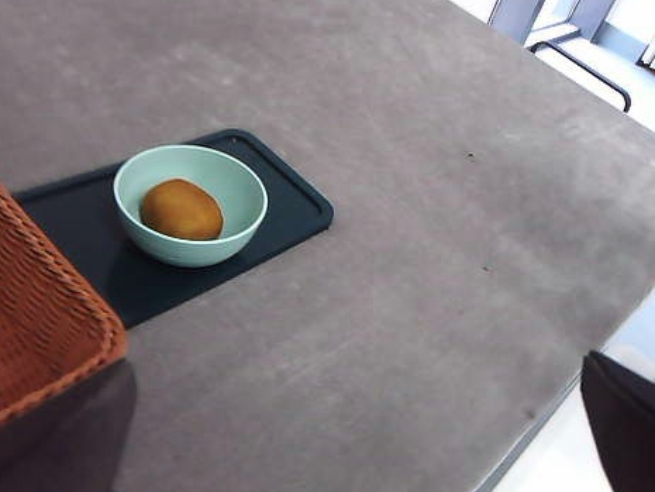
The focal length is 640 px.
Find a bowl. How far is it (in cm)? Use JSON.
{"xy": [235, 189], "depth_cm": 56.8}
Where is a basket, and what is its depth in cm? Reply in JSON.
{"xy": [4, 327], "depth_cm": 43.9}
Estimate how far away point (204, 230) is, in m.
0.517
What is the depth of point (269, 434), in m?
0.446
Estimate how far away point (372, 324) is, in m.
0.546
